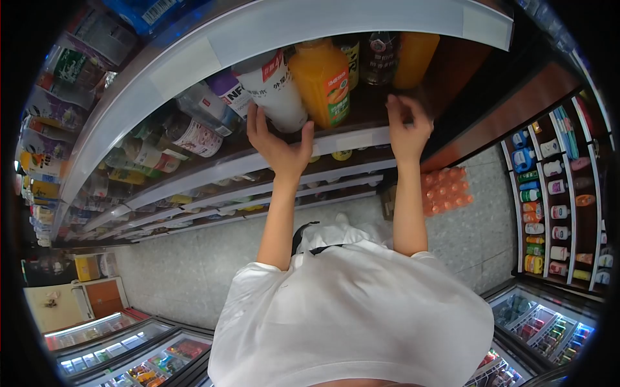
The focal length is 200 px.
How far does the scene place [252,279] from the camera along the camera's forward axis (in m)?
0.337

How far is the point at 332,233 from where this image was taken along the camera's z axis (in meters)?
0.480

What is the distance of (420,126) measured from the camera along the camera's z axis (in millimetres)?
243

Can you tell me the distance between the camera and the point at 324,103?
0.811 feet

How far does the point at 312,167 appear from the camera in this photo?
2.051 feet

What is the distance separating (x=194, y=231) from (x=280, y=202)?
5.803 feet

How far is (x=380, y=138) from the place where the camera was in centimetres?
34.5

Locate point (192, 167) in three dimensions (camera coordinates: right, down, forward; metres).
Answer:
(-0.293, -0.078, 0.399)

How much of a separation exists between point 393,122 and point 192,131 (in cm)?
31.8

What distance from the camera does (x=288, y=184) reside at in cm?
34.6

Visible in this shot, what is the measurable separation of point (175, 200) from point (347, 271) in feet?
2.276

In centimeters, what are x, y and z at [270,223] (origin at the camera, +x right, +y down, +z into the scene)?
(-8.8, 4.3, 36.9)

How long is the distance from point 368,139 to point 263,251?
0.969 feet

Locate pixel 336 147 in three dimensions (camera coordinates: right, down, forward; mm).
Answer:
(35, -97, 355)

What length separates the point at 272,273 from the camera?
0.343 meters

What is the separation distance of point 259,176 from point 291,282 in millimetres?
462

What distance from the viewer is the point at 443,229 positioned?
1.275 metres

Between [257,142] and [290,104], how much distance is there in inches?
3.12
